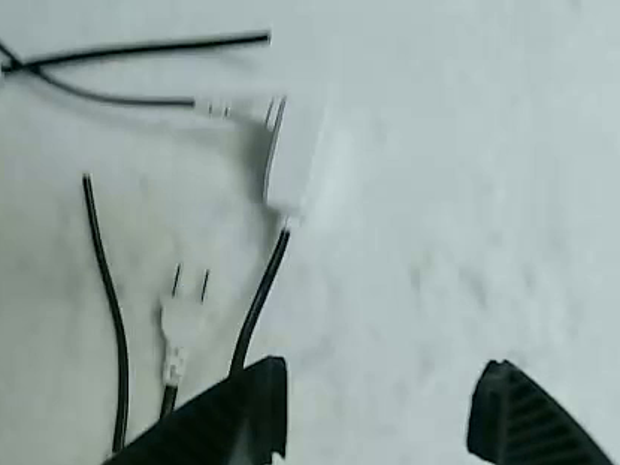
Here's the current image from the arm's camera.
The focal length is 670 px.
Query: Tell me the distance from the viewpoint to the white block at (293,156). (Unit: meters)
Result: 0.299 m
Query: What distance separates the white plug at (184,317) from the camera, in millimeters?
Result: 291 mm
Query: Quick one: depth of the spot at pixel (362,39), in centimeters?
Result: 31.0 cm
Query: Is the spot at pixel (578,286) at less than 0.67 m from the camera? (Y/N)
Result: Y
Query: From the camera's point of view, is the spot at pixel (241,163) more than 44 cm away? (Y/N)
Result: N
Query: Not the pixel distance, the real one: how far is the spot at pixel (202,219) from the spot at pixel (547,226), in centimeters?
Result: 15.2 cm
